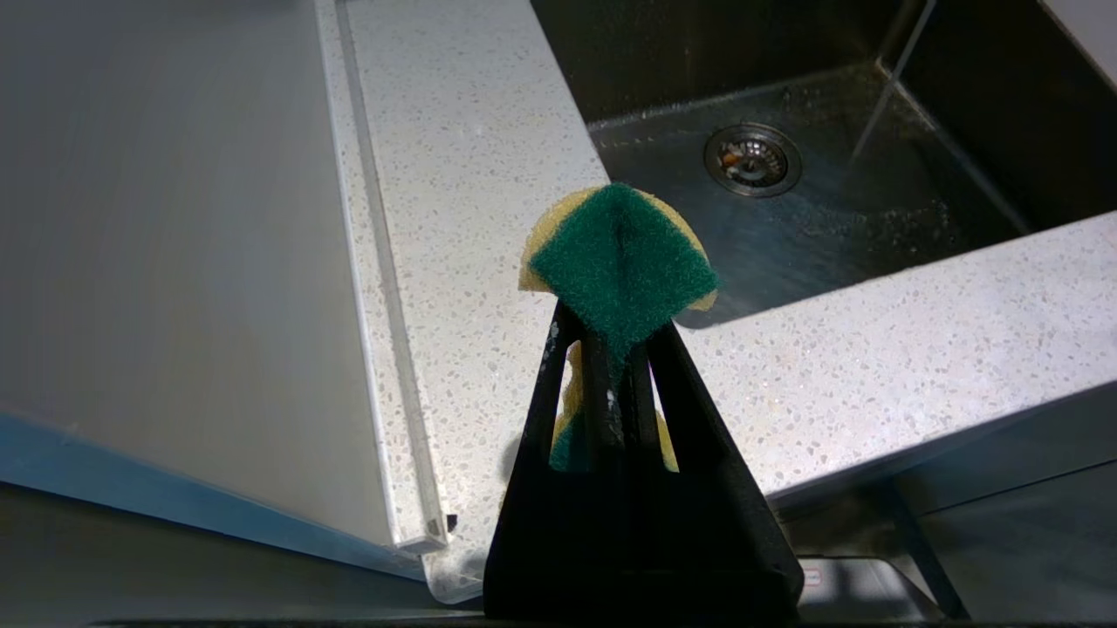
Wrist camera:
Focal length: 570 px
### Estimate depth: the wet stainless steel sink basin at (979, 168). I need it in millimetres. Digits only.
680

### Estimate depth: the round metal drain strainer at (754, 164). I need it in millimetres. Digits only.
696

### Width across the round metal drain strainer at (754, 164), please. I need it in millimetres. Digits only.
118

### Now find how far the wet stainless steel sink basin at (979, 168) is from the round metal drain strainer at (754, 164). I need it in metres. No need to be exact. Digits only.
0.27

